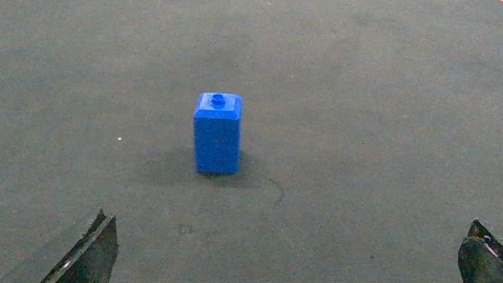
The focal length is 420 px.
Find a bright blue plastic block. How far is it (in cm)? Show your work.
Pixel: (218, 108)
Edge pixels: (217, 94), (217, 173)
Apparent size = 173 - 94 = 79 px
Real size ≈ 8.1 cm
Distance = focal length * real size / apparent size = 420 * 8.1 / 79 = 43.1 cm
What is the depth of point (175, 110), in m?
0.548
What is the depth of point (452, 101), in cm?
61.2
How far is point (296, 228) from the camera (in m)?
0.378
